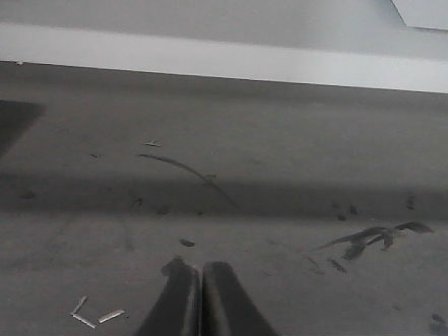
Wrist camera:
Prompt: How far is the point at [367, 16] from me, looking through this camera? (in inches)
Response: 38.8

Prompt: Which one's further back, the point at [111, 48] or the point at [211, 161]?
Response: point at [111, 48]

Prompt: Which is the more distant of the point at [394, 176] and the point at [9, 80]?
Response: point at [9, 80]

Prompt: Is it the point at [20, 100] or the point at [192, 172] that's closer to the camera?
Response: point at [192, 172]

